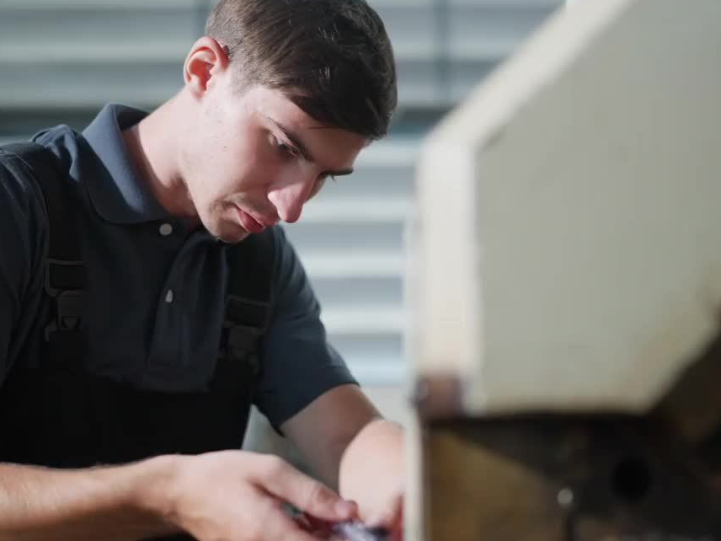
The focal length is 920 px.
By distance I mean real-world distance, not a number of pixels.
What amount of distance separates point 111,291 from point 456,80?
1.68 m

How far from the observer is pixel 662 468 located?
465 mm

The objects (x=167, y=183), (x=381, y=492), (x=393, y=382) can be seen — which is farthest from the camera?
(x=393, y=382)

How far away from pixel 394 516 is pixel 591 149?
0.52 metres

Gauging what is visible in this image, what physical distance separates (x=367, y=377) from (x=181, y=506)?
5.81 feet

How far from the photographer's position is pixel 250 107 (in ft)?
3.59

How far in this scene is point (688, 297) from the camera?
18.0 inches

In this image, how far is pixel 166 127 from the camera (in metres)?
1.23

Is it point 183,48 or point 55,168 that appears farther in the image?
point 183,48

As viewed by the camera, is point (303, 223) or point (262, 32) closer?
point (262, 32)

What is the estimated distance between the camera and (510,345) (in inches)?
17.4

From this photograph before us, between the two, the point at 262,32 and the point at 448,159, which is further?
the point at 262,32

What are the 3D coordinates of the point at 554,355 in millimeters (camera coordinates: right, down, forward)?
(95, 41, 447)

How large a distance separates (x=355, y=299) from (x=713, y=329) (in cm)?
213

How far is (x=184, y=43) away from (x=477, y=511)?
2367mm

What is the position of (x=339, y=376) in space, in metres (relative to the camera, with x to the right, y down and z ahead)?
(-0.03, 0.15, 1.34)

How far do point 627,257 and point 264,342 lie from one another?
37.5 inches

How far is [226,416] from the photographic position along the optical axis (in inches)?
50.4

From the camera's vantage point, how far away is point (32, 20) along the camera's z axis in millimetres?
2636

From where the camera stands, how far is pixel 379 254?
8.52 ft

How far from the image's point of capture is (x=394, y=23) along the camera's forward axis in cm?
265

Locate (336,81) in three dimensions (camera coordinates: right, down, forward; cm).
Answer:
(-3, -22, 107)

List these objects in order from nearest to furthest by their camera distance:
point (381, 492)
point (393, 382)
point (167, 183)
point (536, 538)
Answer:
point (536, 538), point (381, 492), point (167, 183), point (393, 382)
